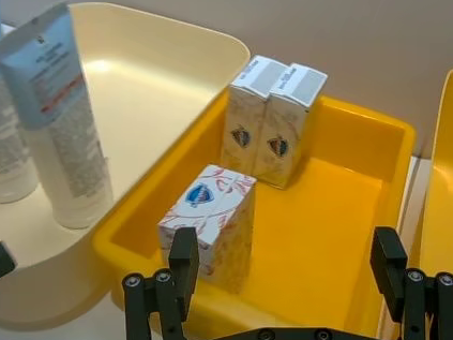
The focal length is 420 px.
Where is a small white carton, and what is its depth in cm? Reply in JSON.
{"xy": [287, 121], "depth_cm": 35.6}
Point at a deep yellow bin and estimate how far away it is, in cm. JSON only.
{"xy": [308, 275], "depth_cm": 34.1}
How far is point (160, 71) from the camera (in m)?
0.535
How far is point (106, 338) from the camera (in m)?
0.290
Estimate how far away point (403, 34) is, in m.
0.406
